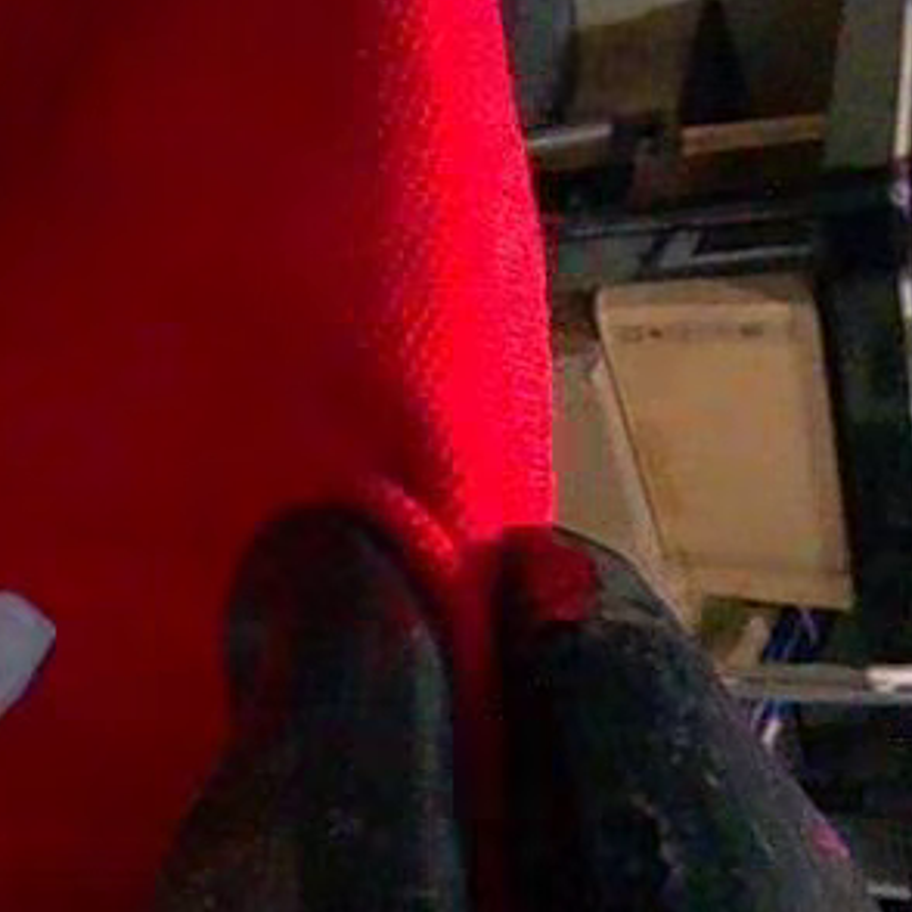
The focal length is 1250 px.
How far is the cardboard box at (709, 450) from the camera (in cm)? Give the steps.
True size: about 18.5 cm
Opposite edges: (638, 460), (831, 434)
Size in pixels = sqrt((831 - 638)^2 + (460 - 434)^2) = 195 px
Distance from the camera = focal length * true size / size in pixels = 1250 * 18.5 / 195 = 118.6 cm
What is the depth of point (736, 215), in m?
1.040
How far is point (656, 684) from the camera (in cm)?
6.7
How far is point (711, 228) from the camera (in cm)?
105.0
